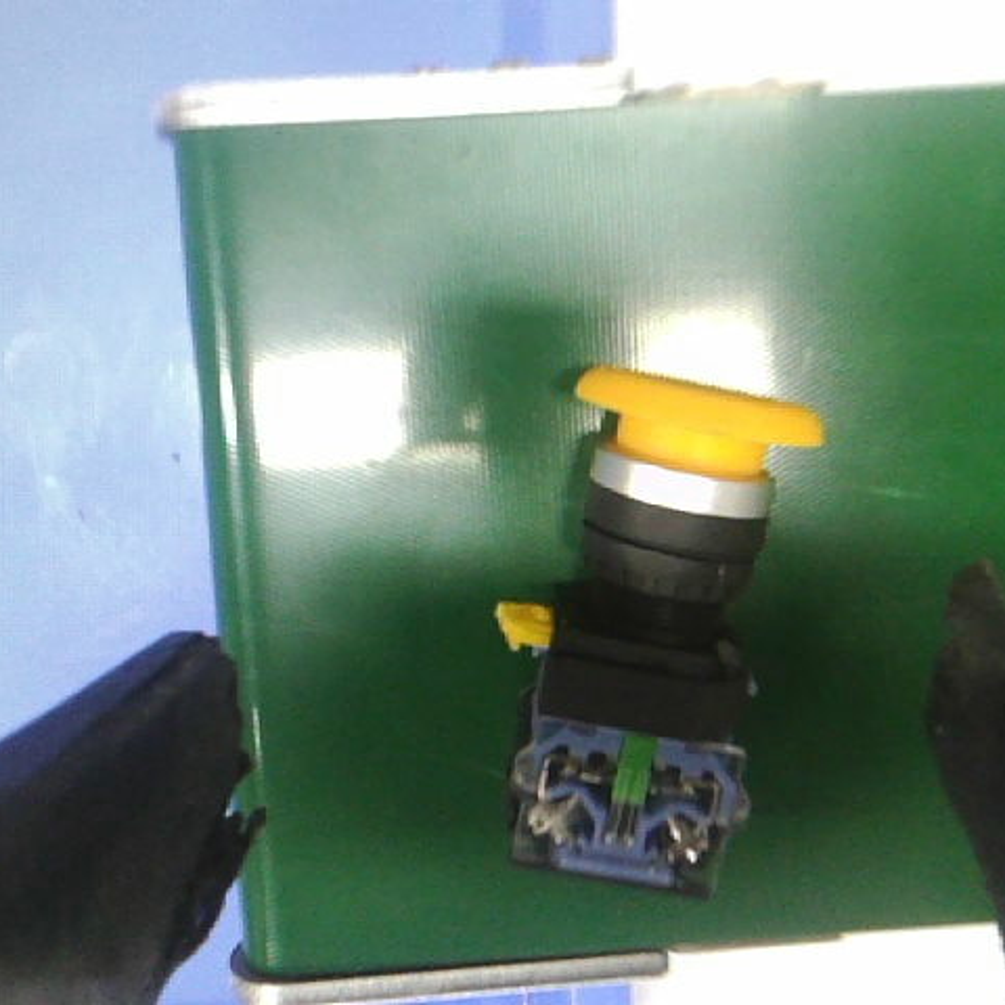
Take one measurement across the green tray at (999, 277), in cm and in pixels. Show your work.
Real size ≈ 15.1 cm
Opposite edges: (712, 94), (778, 938)
Apparent size = √((778 - 712)² + (938 - 94)²) = 847 px
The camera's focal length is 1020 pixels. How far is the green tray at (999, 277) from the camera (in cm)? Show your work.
Depth = focal length × real size / apparent size = 1020 × 15.1 / 847 = 18.2 cm
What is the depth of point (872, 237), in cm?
17.9
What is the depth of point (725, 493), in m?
0.16
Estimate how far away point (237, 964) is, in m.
0.19
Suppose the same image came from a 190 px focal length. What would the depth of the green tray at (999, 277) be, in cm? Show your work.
Depth = focal length × real size / apparent size = 190 × 15.1 / 847 = 3.4 cm
